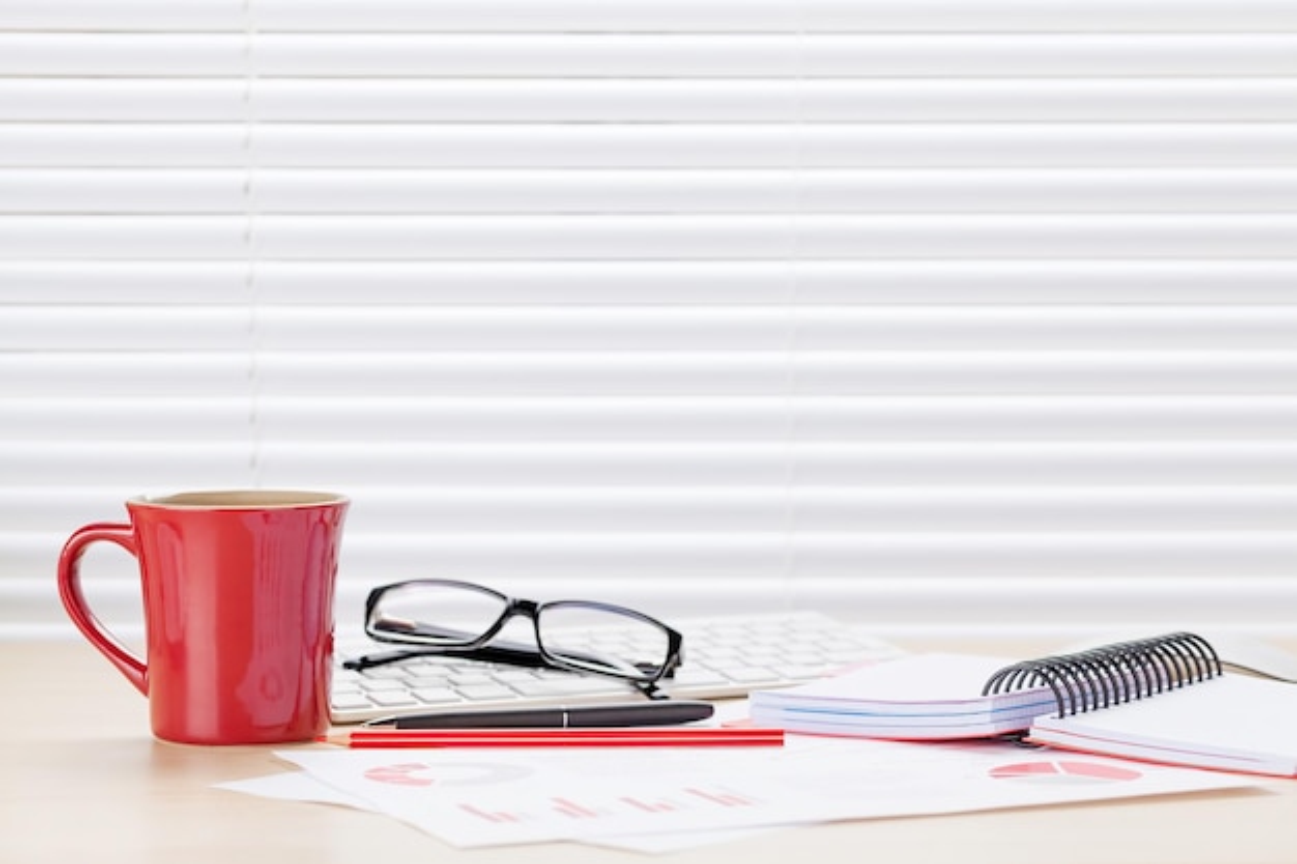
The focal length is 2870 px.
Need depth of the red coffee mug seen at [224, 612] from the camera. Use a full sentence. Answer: Measured from the camera, the red coffee mug seen at [224, 612] is 3.6 feet away.
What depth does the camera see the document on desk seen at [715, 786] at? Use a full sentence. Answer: The estimated depth of the document on desk seen at [715, 786] from the camera is 3.4 feet.
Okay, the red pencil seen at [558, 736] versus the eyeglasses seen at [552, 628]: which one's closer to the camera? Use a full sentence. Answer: Of the red pencil seen at [558, 736] and the eyeglasses seen at [552, 628], the lower depth value goes to the red pencil.
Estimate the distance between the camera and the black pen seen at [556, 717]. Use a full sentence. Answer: Seen from the camera, the black pen seen at [556, 717] lies at a depth of 3.7 feet.
